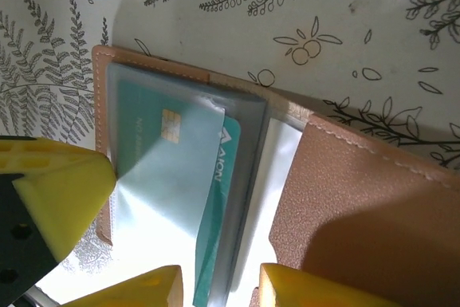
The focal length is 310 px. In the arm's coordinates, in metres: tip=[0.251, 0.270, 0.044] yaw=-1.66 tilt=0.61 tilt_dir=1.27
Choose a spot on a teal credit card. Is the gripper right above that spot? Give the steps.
Teal credit card: at (210, 228)
Spot straight below the gripper: (260, 238)
Offset right in the image: about -0.015 m
Offset up in the image: about 0.004 m
Image right, in the arm's axes = (cos(yaw), sin(yaw)) = (cos(-1.66), sin(-1.66)) = (-0.089, -0.996)
Image up, in the arm's axes = (-sin(yaw), cos(yaw)) = (0.996, -0.089)
Move = offset right * image right + offset up * image up = -0.015 * (-0.089, -0.996) + 0.004 * (0.996, -0.089) = (0.005, 0.015) m
New position = tip + move = (0.251, 0.270) + (0.005, 0.015) = (0.256, 0.285) m
Length of the move = sqrt(0.005^2 + 0.015^2) = 0.016 m
Lined up (within 0.02 m)? 0.016 < 0.02, so yes
